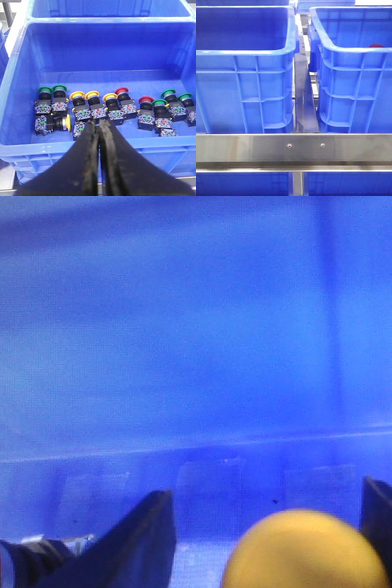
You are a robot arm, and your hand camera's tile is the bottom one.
how far sideways is the yellow button near (305, 568) from the tool tip
Reply in plain English. About 8 millimetres right, I think.
